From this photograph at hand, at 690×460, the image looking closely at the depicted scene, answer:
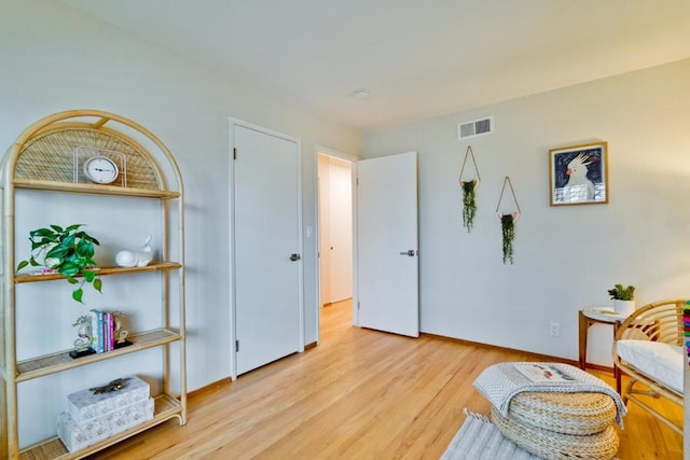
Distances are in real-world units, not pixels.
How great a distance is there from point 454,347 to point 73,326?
3064 millimetres

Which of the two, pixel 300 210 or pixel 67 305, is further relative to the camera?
pixel 300 210

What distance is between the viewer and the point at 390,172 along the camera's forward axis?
12.3 feet

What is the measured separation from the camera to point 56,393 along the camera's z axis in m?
1.72

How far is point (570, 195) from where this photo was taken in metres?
2.82

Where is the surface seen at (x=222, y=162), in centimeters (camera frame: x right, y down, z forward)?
(-95, -53, 255)

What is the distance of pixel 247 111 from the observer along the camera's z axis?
2.75 m

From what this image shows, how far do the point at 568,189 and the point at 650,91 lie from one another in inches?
34.9

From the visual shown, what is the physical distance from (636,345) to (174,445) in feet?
8.81

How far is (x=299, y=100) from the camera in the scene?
311 centimetres

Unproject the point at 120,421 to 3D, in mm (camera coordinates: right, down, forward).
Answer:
(-1181, 1009, 1727)

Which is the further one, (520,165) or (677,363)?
(520,165)

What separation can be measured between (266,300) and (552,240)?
2.59 metres

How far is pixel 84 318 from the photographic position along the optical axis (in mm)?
1728

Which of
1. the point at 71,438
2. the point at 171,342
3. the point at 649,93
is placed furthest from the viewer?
the point at 649,93

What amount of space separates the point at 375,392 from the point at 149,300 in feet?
5.49

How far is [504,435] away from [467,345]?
5.13ft

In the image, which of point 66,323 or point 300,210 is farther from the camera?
point 300,210

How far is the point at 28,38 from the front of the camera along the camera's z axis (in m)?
1.67

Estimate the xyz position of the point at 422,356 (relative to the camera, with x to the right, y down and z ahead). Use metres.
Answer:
(0.72, 1.19, 3.09)

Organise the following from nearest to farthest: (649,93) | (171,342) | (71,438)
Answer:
(71,438)
(171,342)
(649,93)

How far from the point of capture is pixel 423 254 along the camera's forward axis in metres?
3.68

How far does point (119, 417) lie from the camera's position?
5.65ft
